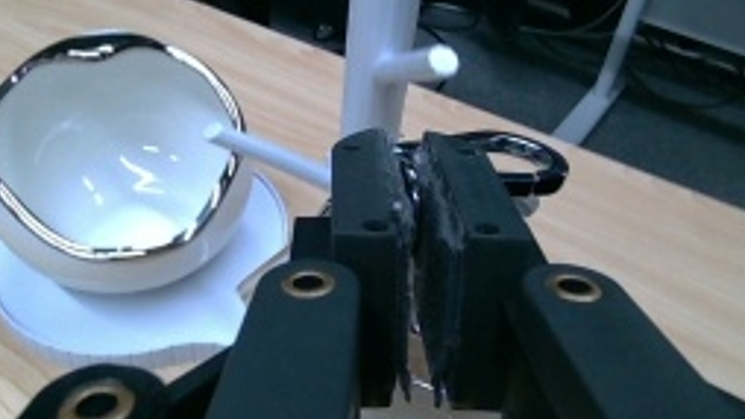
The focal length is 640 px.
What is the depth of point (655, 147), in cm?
158.7
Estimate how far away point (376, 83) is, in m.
0.184
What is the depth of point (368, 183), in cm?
9.4
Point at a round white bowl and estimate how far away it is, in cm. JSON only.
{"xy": [112, 191], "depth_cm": 36.4}
